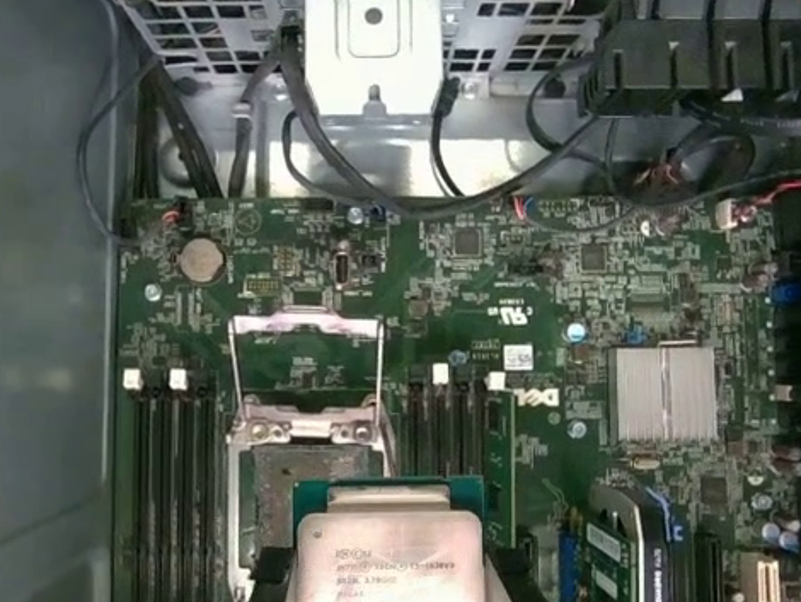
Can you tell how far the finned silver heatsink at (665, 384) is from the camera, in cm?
29.8 cm

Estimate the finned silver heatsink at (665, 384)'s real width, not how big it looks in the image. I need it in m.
0.046 m

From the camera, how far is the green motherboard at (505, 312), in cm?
31.1 cm

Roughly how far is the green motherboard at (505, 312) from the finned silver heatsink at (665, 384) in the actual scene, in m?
0.076 m

